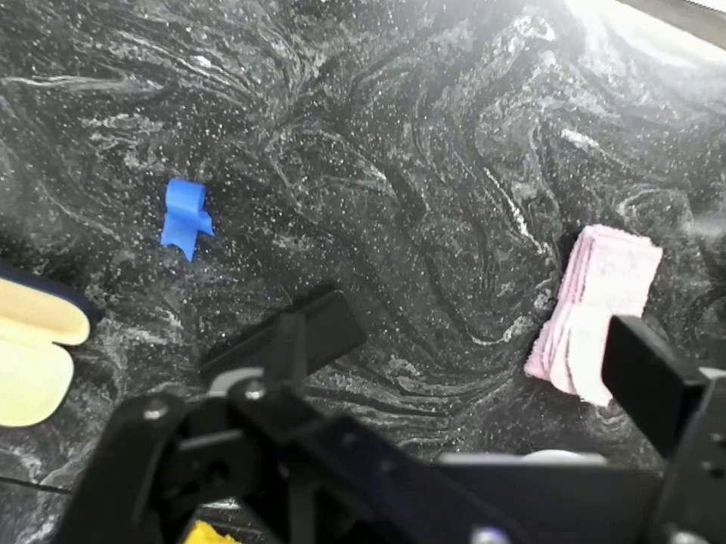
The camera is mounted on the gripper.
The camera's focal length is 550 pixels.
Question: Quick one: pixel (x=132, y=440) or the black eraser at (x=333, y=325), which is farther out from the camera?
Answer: the black eraser at (x=333, y=325)

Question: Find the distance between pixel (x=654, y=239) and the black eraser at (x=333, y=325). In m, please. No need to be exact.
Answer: approximately 0.29 metres

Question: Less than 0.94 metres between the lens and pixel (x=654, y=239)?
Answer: yes

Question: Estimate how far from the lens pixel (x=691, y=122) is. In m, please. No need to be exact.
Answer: approximately 0.48 metres

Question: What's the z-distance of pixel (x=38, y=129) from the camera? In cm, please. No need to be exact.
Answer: approximately 38 centimetres

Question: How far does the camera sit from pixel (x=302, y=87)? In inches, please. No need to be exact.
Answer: approximately 16 inches

